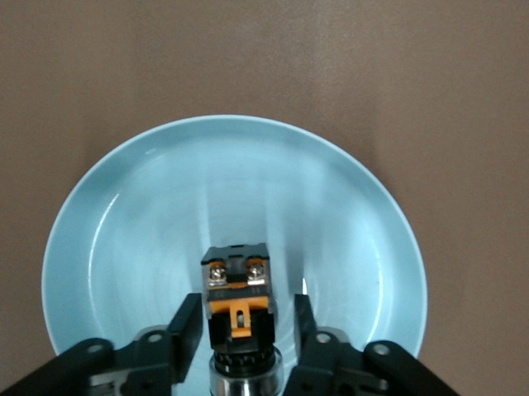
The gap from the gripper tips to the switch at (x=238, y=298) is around 3.7 centimeters.
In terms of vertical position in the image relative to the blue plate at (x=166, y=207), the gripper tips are further down.
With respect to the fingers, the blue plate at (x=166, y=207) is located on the left.
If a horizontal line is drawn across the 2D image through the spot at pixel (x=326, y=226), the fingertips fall below it.
